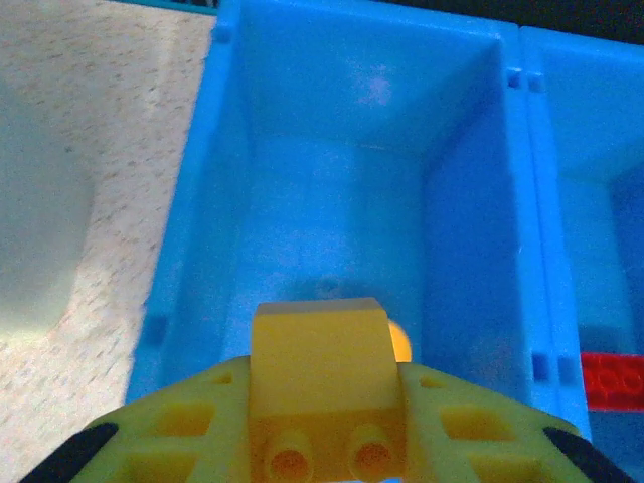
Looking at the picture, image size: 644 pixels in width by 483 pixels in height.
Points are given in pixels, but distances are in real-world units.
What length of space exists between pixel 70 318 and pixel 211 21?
25.5 cm

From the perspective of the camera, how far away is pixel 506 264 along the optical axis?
0.556ft

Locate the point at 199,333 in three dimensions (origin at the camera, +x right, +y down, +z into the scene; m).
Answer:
(-0.056, 0.042, 0.178)

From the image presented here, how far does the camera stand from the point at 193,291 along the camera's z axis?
16.1 cm

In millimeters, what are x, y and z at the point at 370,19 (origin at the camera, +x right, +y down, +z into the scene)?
(24, -110, 194)

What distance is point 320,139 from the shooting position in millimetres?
286

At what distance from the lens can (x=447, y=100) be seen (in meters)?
0.233

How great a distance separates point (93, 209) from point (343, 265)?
0.173 metres

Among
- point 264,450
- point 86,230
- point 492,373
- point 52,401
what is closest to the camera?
point 264,450

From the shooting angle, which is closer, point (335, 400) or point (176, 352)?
point (335, 400)

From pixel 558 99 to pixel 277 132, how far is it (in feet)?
0.591

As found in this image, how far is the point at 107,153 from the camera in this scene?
276 millimetres

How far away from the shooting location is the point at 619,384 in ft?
0.768

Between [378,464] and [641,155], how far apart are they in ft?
0.983

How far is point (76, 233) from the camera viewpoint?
245mm

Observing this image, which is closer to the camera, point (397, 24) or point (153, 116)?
point (397, 24)

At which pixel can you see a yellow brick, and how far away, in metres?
[320,352], 0.086 metres

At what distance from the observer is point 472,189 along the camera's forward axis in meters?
0.215
